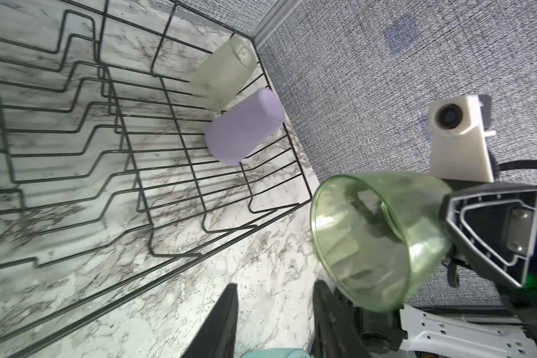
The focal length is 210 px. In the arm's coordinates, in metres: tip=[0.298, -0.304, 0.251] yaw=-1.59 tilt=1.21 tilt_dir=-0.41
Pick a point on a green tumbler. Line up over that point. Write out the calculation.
Green tumbler: pixel (406, 238)
Where the gripper would land: (115, 312)
Gap right in the picture ≈ 0.057 m
Gap up in the picture ≈ 0.026 m
Picture right, in the arm's axes = (cos(yaw), sin(yaw)) = (cos(-1.59), sin(-1.59)) = (-0.019, -1.000)
Picture up, in the arm's axes = (-sin(yaw), cos(yaw)) = (1.000, -0.019)
Move = gap right × picture right + gap up × picture up = 0.057 × (-0.019, -1.000) + 0.026 × (1.000, -0.019) = (0.025, -0.057) m
Goal = tip + move = (0.298, -0.304) + (0.025, -0.057) = (0.323, -0.361) m
Length of the move = √(0.025² + (-0.057)²) = 0.062 m
Already lined up (within 0.02 m)? 0.062 ≥ 0.02, so no
